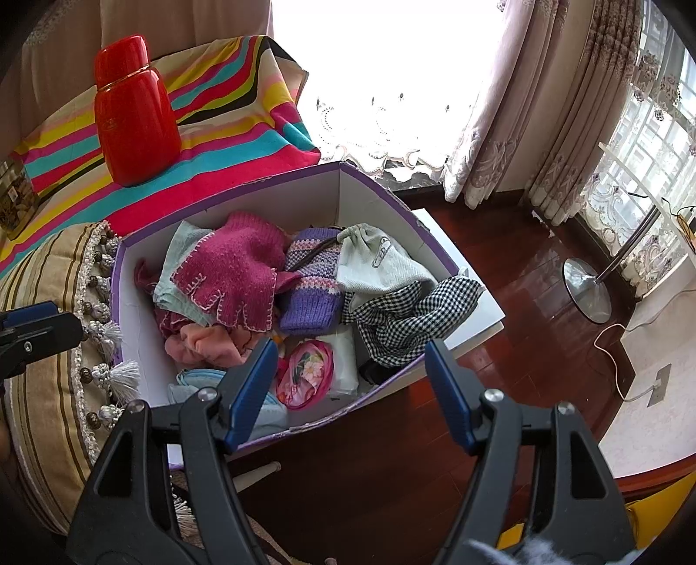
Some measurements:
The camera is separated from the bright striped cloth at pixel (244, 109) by 444 mm.
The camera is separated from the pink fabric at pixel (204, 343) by 223 mm.
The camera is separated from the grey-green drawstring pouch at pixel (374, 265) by 258 mm.
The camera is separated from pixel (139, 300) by 233 mm.
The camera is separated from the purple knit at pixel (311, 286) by 265 mm.
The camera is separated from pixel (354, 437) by 701 mm.
